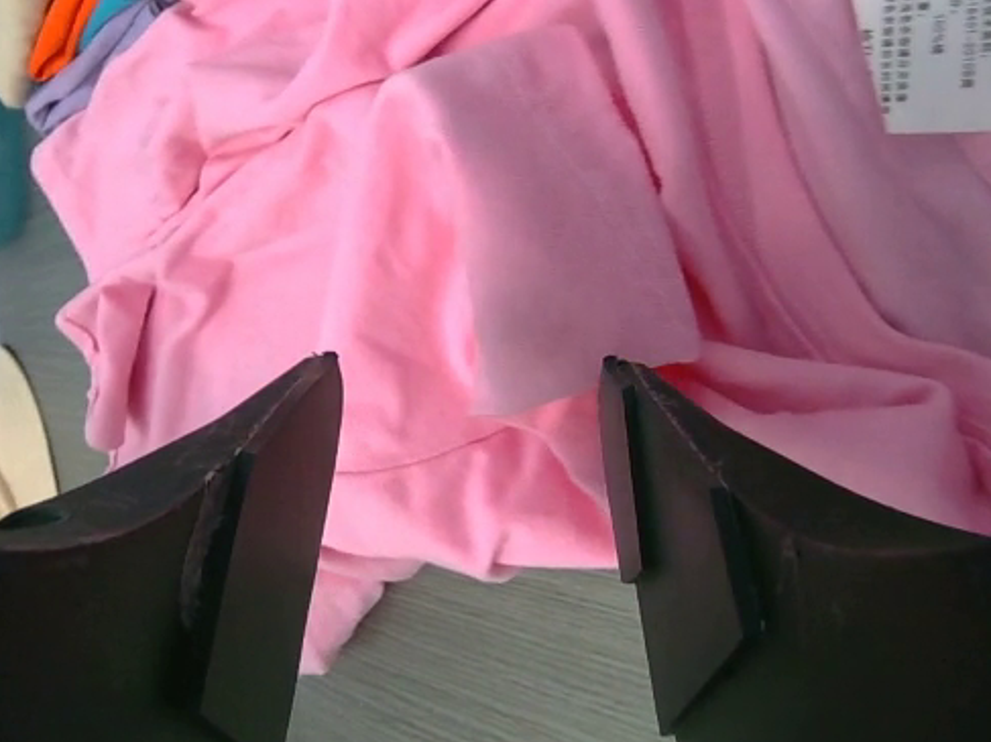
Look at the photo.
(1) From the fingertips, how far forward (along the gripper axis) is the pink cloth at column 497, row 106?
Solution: about 2.4 in
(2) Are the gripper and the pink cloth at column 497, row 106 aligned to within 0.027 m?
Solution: yes
